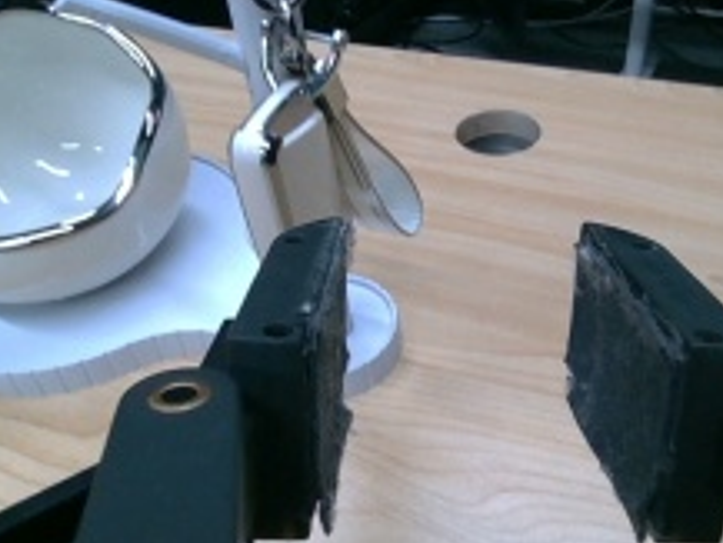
> Find the bowl. Give the pixel, then the depth in millimeters.
11,138, 354 mm
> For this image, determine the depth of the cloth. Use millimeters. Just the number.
not found
